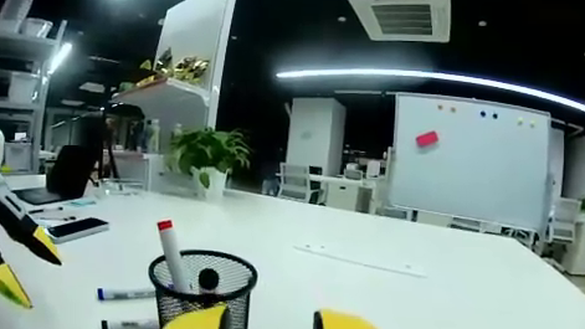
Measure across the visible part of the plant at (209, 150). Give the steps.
Physical size ~ 20.1 cm
Opposite edges: (198, 129), (221, 172)
Size in the image = sqrt((221 - 198)**2 + (172 - 129)**2) = 49 px
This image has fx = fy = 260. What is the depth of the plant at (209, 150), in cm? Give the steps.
Depth = focal length * physical size / size in the image = 260 * 20.1 / 49 = 106.7 cm
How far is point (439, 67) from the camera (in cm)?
306.4
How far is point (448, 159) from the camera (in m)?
1.049
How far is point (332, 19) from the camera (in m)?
2.562
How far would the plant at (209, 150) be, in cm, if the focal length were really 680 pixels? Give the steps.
Depth = focal length * physical size / size in the image = 680 * 20.1 / 49 = 278.9 cm
